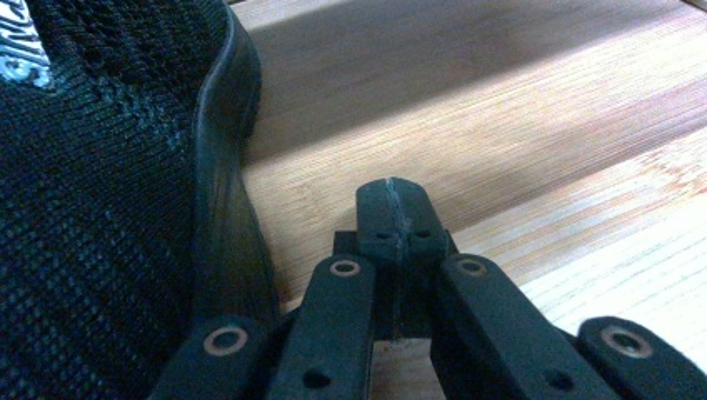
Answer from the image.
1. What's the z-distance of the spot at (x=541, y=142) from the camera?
5.1 inches
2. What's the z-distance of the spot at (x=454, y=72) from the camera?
6.2 inches
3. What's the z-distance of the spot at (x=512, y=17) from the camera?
6.9 inches
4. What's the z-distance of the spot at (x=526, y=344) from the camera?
2.0 inches
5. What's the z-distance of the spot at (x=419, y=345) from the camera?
3.4 inches
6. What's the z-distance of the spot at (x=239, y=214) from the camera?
4.0 inches
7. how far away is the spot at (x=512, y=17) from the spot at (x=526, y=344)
6.8 inches
